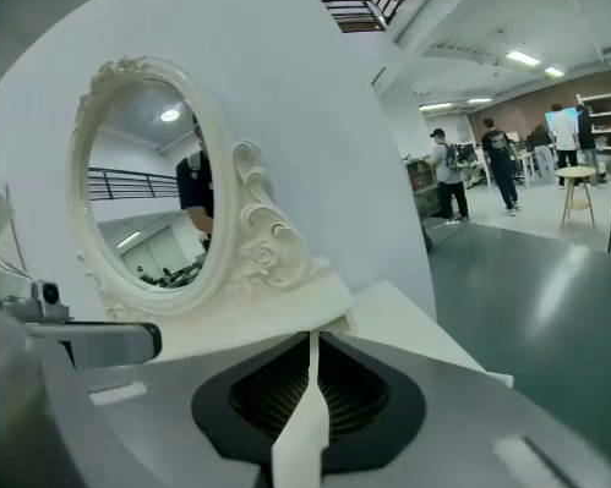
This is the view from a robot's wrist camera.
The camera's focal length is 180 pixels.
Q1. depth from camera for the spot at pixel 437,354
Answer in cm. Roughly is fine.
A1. 21 cm

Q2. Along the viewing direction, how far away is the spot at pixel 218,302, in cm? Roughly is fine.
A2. 41 cm

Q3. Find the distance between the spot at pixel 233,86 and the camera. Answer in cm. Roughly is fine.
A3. 34 cm

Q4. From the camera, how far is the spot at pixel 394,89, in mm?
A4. 2785 mm

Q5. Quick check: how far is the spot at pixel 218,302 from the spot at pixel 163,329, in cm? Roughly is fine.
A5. 22 cm

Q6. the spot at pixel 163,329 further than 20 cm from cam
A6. Yes

